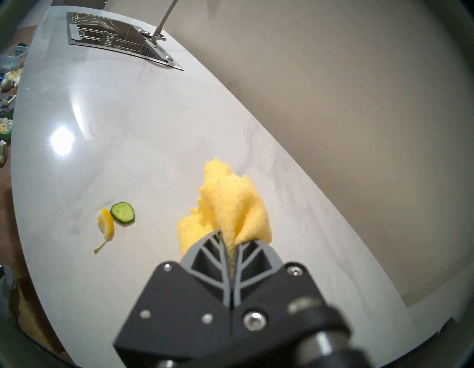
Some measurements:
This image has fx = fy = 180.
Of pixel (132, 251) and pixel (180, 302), pixel (132, 251) is lower.
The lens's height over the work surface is 21.9 centimetres.
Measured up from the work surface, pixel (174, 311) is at 15.4 centimetres.
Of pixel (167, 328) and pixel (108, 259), pixel (108, 259) is lower.
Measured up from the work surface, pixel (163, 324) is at 15.4 centimetres.
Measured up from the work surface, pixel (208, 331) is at 16.4 centimetres.
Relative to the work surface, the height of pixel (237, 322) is 16.7 centimetres.
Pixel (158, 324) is 15.3 centimetres above the work surface.
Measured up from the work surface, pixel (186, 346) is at 16.2 centimetres.
